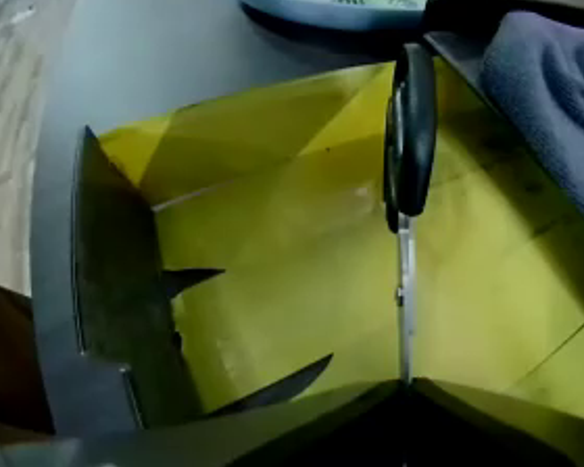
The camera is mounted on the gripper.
What's the distance to the yellow container @ (240, 155) from the camera position? Give it in cm. Answer in JSON.
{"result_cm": 14.9}

How far away does the surface at (474, 213) sit from the point where this was shot? Give it in cm. Answer in JSON.
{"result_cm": 13.2}

Range to the surface at (226, 163)? Give it in cm. Answer in JSON.
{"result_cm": 15.1}

What depth would a depth sensor at the camera report for the surface at (251, 261)? Give it in cm. Answer in JSON.
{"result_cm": 13.8}

what is distance of the surface at (459, 51) to the camera
Give it in cm. Answer in JSON.
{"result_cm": 11.0}

